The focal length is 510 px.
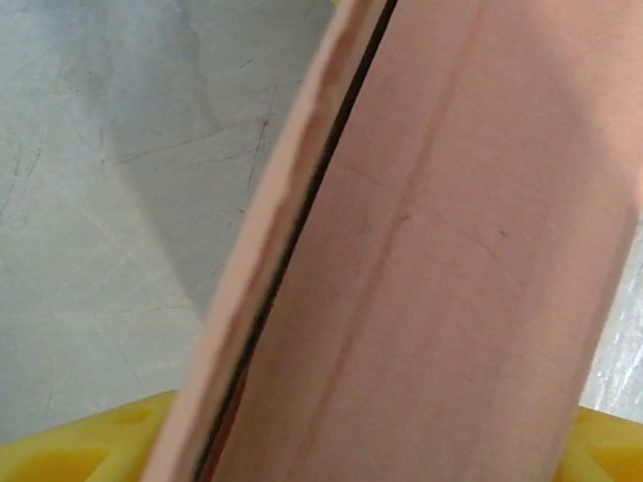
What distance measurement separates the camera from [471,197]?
6.6 centimetres

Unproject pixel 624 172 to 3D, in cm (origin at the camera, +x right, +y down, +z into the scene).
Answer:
(4.0, -0.9, 6.5)

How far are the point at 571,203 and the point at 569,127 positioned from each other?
10mm

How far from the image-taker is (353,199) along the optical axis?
0.219 feet

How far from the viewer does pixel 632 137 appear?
65 millimetres

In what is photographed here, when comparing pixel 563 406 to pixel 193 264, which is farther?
pixel 193 264

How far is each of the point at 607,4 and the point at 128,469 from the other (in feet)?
0.297

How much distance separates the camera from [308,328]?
6.6 cm

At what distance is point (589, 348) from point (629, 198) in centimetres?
2.0

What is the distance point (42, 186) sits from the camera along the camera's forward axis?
0.584 ft

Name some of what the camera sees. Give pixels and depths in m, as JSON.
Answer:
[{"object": "box", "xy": [453, 252], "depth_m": 0.066}]

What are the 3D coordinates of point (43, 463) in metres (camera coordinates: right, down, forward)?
(-0.039, 0.031, 0.072)

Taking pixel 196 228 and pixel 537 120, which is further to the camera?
pixel 196 228

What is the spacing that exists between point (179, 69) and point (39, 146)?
2.20 inches

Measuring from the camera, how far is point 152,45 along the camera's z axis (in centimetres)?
18.1

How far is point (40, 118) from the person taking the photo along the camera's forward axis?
7.14 inches

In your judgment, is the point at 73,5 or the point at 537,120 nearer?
the point at 537,120

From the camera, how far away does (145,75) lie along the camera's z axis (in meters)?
0.180
